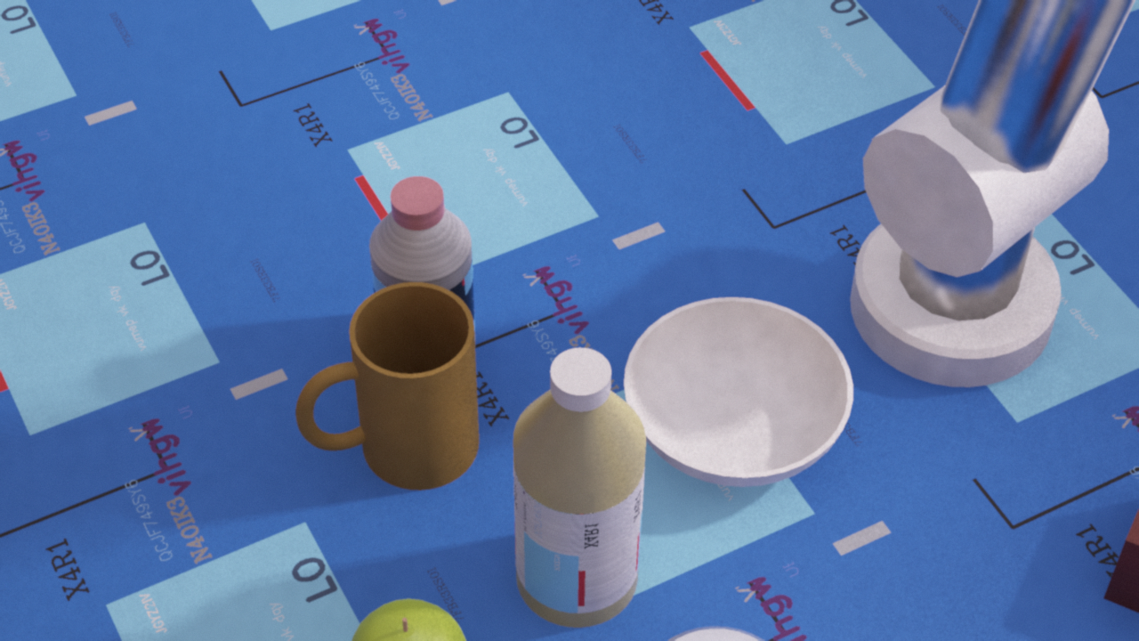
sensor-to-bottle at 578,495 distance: 1.0m.
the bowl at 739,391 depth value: 1.2m.
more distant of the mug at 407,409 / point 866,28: Point 866,28.
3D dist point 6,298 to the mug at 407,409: 0.3m.
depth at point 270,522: 1.2m.
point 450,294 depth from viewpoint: 1.2m.
